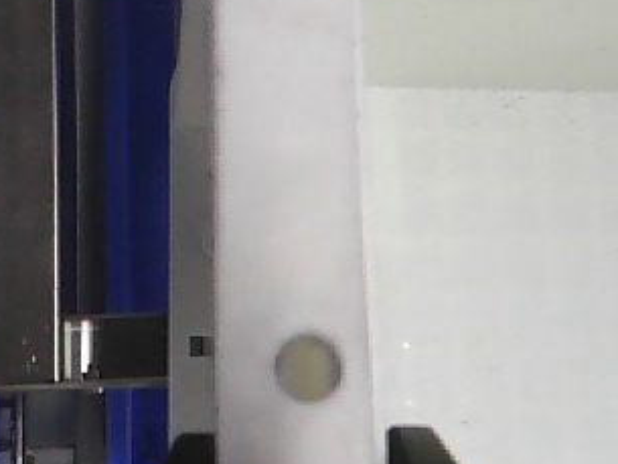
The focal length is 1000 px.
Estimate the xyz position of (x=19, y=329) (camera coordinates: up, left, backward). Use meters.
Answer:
(-0.037, 0.111, -0.384)

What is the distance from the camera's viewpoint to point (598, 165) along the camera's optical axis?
1.097 feet

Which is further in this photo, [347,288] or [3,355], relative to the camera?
[3,355]

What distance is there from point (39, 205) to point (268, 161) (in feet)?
0.967

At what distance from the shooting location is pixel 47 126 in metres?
0.370

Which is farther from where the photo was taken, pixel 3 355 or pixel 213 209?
pixel 3 355

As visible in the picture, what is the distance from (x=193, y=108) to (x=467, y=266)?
3.96 inches

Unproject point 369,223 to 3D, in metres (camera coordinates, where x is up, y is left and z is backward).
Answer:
(0.003, -0.023, -0.377)

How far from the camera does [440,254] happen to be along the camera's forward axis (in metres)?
0.316

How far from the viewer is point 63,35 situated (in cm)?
38.3

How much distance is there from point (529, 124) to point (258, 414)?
0.259 m

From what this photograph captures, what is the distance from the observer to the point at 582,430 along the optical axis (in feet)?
1.005

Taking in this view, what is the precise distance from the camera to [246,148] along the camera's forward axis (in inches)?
3.94

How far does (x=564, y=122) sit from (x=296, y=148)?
252 millimetres

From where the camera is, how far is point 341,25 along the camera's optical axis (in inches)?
4.30

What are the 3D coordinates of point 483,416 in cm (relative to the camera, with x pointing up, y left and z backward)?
(-5.6, -5.2, -30.2)

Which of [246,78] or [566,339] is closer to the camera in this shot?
[246,78]

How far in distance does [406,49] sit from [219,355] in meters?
0.223

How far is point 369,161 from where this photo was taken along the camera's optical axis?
0.360 metres

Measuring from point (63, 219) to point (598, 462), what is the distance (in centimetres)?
21.4

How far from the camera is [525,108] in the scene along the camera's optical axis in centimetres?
33.5
